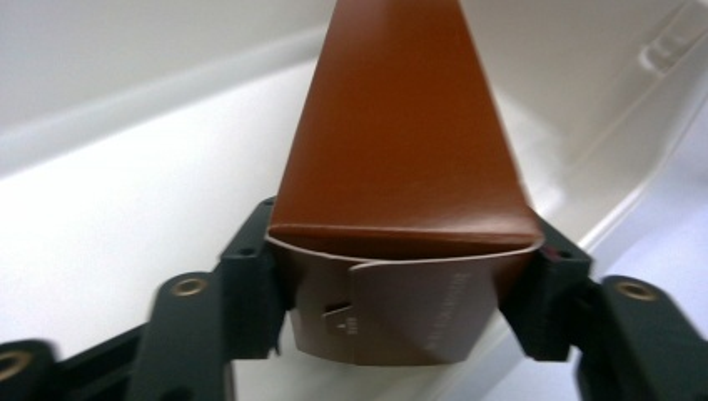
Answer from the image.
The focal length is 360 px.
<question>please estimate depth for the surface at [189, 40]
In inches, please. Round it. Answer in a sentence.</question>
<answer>The surface at [189, 40] sits 7 in from the camera.</answer>
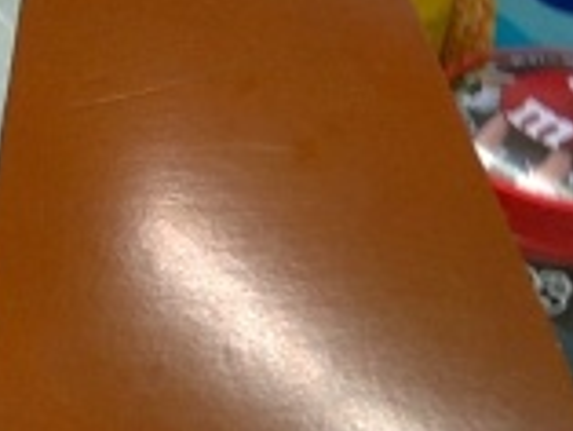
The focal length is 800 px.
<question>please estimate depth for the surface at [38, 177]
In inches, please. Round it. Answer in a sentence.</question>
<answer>The surface at [38, 177] sits 3 in from the camera.</answer>
